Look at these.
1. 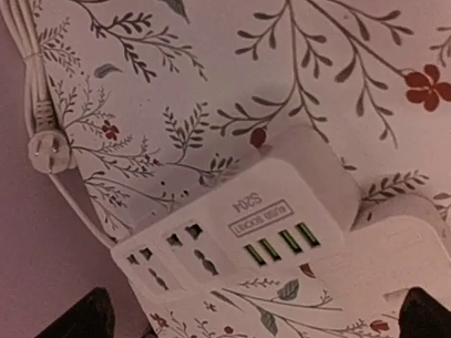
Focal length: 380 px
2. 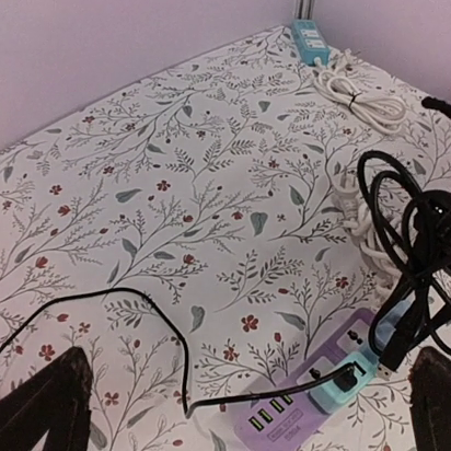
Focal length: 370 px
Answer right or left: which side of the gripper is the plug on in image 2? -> Right.
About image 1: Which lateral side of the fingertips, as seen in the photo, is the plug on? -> Left.
